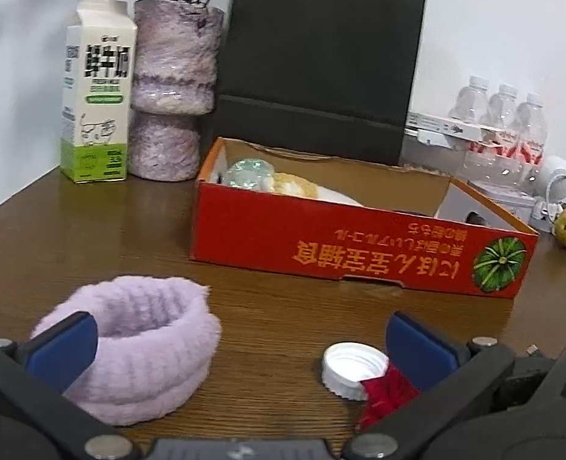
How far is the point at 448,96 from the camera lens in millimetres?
697

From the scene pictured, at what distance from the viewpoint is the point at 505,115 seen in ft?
2.287

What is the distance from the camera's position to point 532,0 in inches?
25.35

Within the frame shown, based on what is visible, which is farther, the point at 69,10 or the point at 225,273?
the point at 69,10

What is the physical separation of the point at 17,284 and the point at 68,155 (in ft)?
0.942

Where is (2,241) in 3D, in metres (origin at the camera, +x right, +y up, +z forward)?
(-0.243, -0.013, 0.340)

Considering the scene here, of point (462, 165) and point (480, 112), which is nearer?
point (462, 165)

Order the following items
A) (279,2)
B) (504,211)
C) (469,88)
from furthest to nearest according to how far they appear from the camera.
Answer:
(469,88) > (279,2) > (504,211)

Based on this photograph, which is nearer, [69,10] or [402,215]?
[402,215]

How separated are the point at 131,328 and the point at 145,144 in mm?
410

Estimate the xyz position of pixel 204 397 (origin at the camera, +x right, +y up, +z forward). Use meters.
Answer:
(-0.041, -0.091, 0.230)

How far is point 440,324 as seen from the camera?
1.149 feet

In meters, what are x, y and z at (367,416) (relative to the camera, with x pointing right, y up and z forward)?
(0.046, -0.097, 0.220)

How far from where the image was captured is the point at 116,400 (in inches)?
6.85

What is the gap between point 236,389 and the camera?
0.794 ft

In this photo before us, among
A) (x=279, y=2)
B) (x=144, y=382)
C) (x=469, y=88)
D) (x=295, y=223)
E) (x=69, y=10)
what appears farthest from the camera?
(x=469, y=88)

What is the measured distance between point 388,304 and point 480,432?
31.5cm

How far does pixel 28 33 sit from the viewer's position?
59.8 centimetres

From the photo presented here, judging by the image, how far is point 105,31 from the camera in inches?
18.64

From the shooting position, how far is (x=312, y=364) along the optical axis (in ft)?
0.906

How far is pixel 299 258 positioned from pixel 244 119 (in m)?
0.258

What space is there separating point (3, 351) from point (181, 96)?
50.0 centimetres

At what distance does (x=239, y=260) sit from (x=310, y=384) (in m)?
0.151
